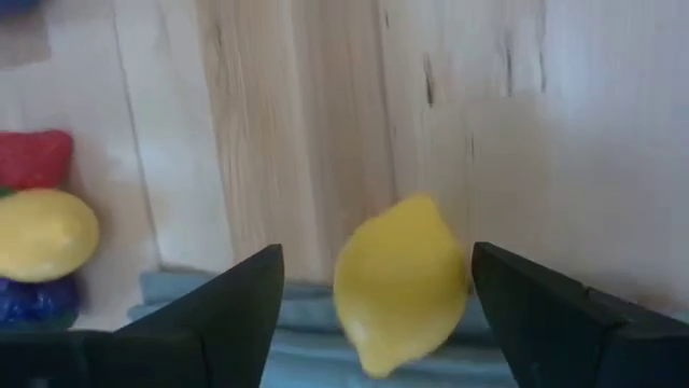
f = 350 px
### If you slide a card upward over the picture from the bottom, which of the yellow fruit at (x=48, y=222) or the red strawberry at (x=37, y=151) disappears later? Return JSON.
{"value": "the red strawberry"}

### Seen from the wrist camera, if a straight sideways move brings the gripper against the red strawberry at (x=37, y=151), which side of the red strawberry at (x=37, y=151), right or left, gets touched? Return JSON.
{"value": "right"}

